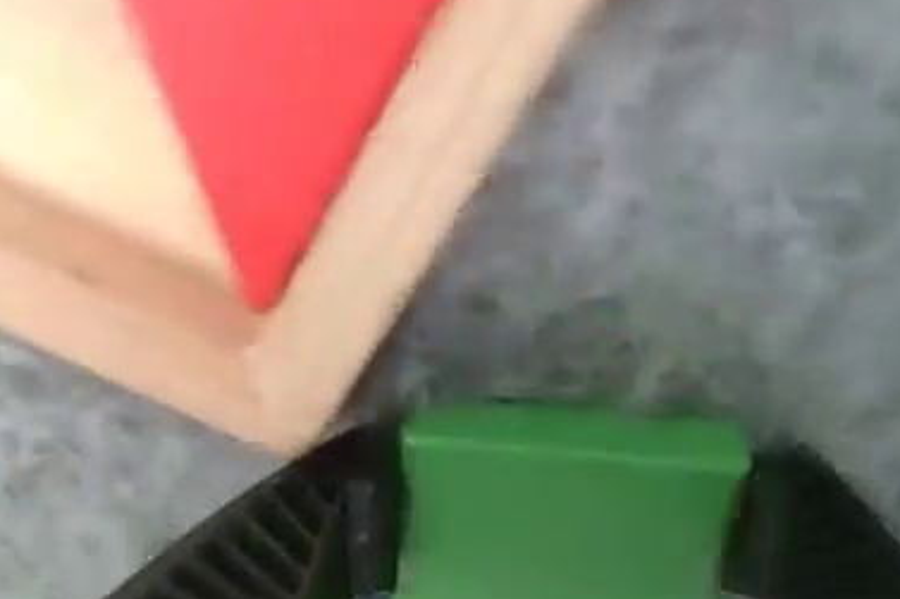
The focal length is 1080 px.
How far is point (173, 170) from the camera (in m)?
0.103
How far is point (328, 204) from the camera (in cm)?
9.6
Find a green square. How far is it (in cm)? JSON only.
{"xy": [566, 528], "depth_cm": 11.5}
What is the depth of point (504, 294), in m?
0.108
